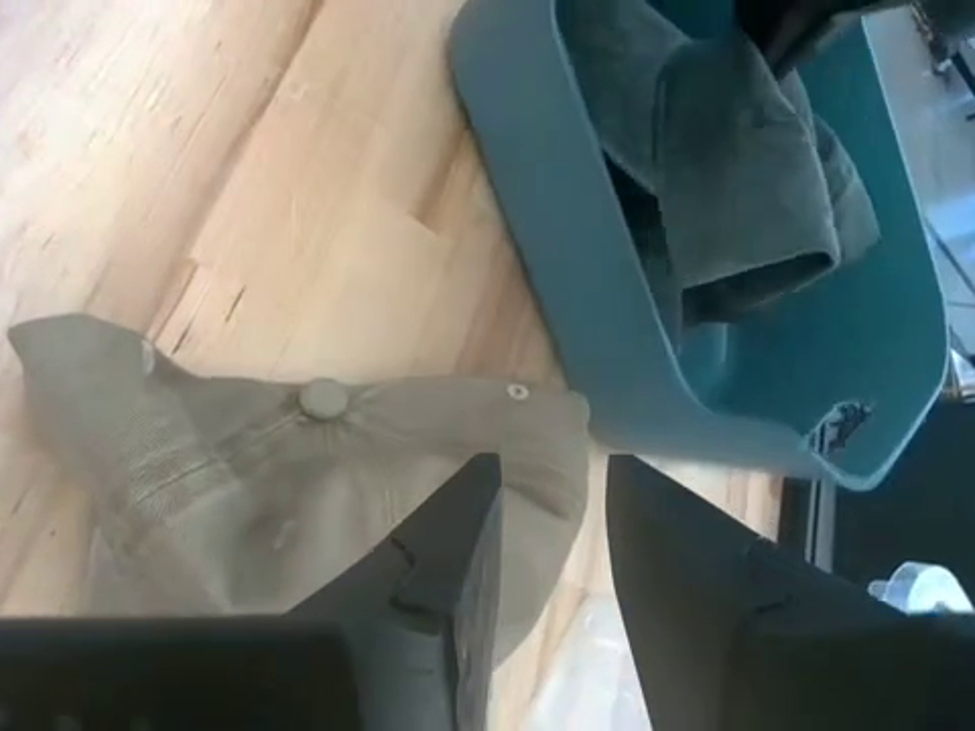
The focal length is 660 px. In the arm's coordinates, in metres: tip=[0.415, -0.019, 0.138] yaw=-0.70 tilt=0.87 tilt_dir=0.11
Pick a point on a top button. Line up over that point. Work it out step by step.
Top button: pixel (326, 399)
Spot straight below the gripper: (325, 497)
Gap right in the image ~ 0.017 m
Gap up in the image ~ 0.035 m
Image right, in the arm's axes = (cos(yaw), sin(yaw)) = (cos(-0.70), sin(-0.70)) = (0.765, -0.644)
Image up, in the arm's axes = (-sin(yaw), cos(yaw)) = (0.644, 0.765)
Move = gap right * image right + gap up * image up = 0.017 * (0.765, -0.644) + 0.035 * (0.644, 0.765) = (0.036, 0.016) m
New position = tip + move = (0.415, -0.019) + (0.036, 0.016) = (0.451, -0.003) m
Length of the move = sqrt(0.036**2 + 0.016**2) = 0.039 m
Lined up already (within 0.02 m)? 0.039 >= 0.02, so no
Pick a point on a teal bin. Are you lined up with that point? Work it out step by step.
Teal bin: pixel (781, 392)
Spot straight below the gripper: (325, 497)
Gap right in the image ~ 0.274 m
Gap up in the image ~ 0.065 m
Image right, in the arm's axes = (cos(yaw), sin(yaw)) = (cos(-0.70), sin(-0.70)) = (0.765, -0.644)
Image up, in the arm's axes = (-sin(yaw), cos(yaw)) = (0.644, 0.765)
Move = gap right * image right + gap up * image up = 0.274 * (0.765, -0.644) + 0.065 * (0.644, 0.765) = (0.251, -0.127) m
New position = tip + move = (0.415, -0.019) + (0.251, -0.127) = (0.666, -0.146) m
Length of the move = sqrt(0.251**2 + (-0.127)**2) = 0.281 m
Lined up (within 0.02 m)? 0.281 >= 0.02, so no
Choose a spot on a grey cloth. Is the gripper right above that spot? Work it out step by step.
Grey cloth: pixel (713, 133)
Spot straight below the gripper: (325, 497)
Gap right in the image ~ 0.143 m
Gap up in the image ~ 0.150 m
Image right, in the arm's axes = (cos(yaw), sin(yaw)) = (cos(-0.70), sin(-0.70)) = (0.765, -0.644)
Image up, in the arm's axes = (-sin(yaw), cos(yaw)) = (0.644, 0.765)
Move = gap right * image right + gap up * image up = 0.143 * (0.765, -0.644) + 0.150 * (0.644, 0.765) = (0.206, 0.023) m
New position = tip + move = (0.415, -0.019) + (0.206, 0.023) = (0.621, 0.004) m
Length of the move = sqrt(0.206**2 + 0.023**2) = 0.207 m
Lined up (within 0.02 m)? 0.207 >= 0.02, so no
